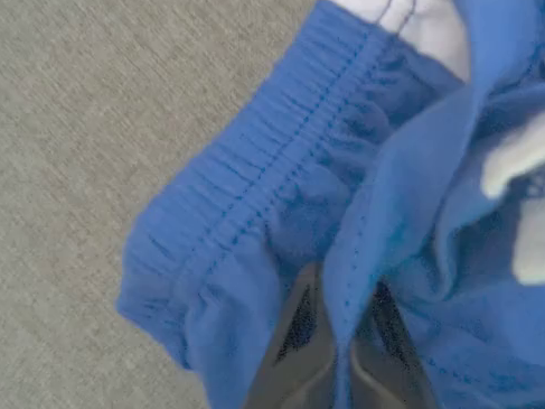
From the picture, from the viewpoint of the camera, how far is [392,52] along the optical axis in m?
0.121

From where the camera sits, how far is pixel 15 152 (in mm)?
180

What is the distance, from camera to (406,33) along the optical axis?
0.396 ft

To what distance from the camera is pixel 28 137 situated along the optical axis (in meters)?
0.179

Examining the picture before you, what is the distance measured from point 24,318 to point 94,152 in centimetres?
5.8

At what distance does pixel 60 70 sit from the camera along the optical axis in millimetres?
176

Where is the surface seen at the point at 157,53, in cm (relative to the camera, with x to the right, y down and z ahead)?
(-3.3, -4.4, 16.8)

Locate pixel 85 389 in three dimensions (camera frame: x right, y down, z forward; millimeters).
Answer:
(-57, 57, 172)

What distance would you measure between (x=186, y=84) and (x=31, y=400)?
0.364 ft

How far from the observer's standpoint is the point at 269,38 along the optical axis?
6.27 inches

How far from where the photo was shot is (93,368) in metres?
0.171

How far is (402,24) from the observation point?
0.397 feet

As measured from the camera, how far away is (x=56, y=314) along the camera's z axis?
175 millimetres

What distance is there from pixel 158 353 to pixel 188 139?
63 millimetres

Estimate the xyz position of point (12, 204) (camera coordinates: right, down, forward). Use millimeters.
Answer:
(-81, 0, 180)
